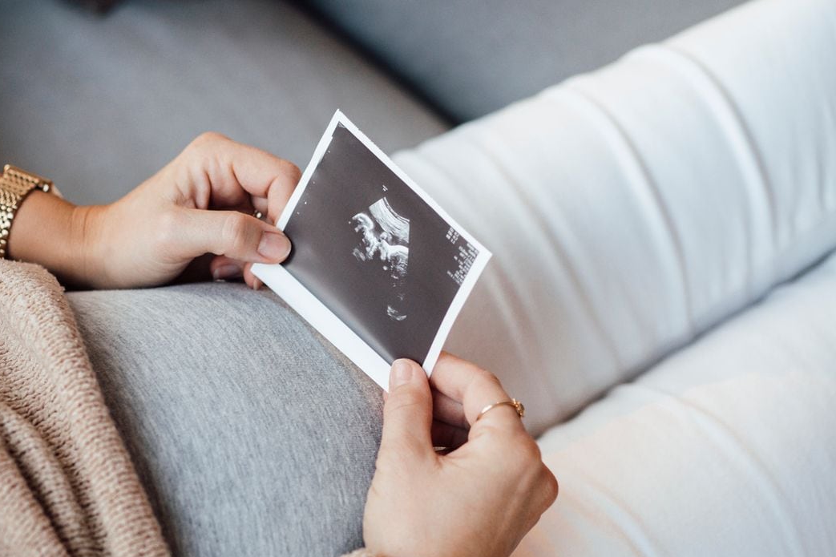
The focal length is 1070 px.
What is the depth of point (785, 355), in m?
0.60
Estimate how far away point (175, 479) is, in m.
0.46
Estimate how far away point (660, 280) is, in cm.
64.9
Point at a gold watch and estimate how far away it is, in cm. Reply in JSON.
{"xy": [4, 210], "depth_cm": 58.6}
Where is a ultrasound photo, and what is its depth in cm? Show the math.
Pixel: (373, 256)
Endpoints: (321, 142), (429, 370)
Apparent size = √((429 - 321)² + (370 - 142)²) = 252 px
Physical size ≈ 12.6 cm
Distance = focal length · physical size / apparent size = 1070 · 12.6 / 252 = 53.5 cm
